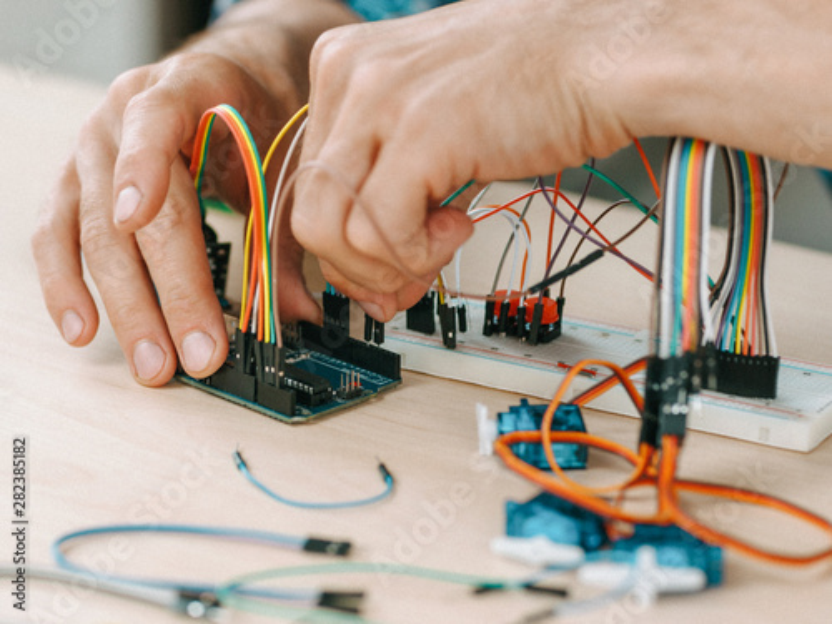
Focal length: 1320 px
longest side of the white plastic part at (x=644, y=574) = 3.4 cm
the electronic component at (x=302, y=373) tip-to-tip length = 7.5 cm
the white plastic part at (x=644, y=574) depth value = 34.6 cm
